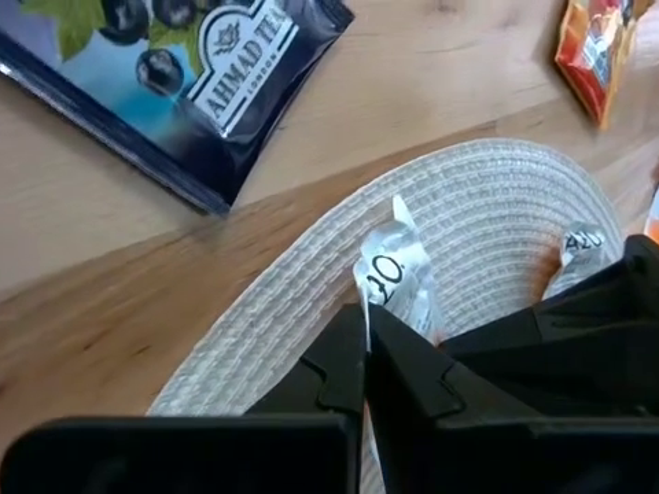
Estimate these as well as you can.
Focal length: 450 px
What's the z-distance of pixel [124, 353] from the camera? Around 9.4 cm.
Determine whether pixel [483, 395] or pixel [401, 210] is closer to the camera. Pixel [483, 395].
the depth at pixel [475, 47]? Around 15.6 cm.
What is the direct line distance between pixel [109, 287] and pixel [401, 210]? Around 8.7 cm.
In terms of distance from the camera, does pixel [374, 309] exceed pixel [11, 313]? Yes.
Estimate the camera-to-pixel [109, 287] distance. Around 9.1 cm.
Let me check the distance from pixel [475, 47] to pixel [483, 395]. Around 13.4 cm.
